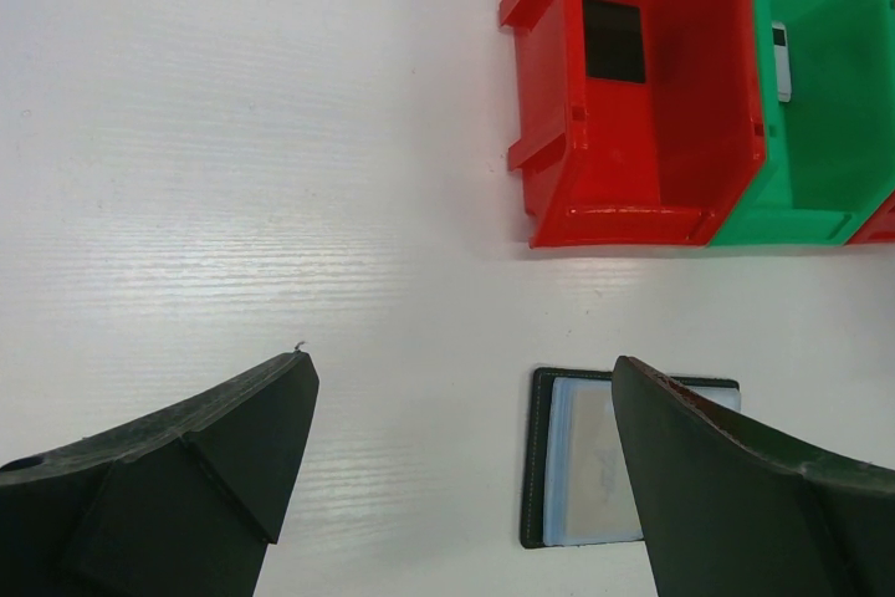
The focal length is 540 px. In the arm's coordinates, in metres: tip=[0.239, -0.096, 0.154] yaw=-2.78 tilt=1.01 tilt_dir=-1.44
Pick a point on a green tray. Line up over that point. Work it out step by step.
Green tray: at (834, 168)
Going straight down, the gripper lands at: (379, 357)
Error right in the picture ≈ 0.306 m
Error up in the picture ≈ 0.129 m
Picture right, in the arm's axes = (cos(yaw), sin(yaw)) = (cos(-2.78), sin(-2.78)) = (-0.935, -0.354)
Picture up, in the arm's axes = (-sin(yaw), cos(yaw)) = (0.354, -0.935)
Move = error right × picture right + error up × picture up = 0.306 × (-0.935, -0.354) + 0.129 × (0.354, -0.935) = (-0.240, -0.229) m
Goal = tip + move = (0.239, -0.096) + (-0.240, -0.229) = (-0.001, -0.325) m
Distance to move = √((-0.240)² + (-0.229)²) = 0.332 m
Already lined up (within 0.02 m)? 0.332 ≥ 0.02, so no
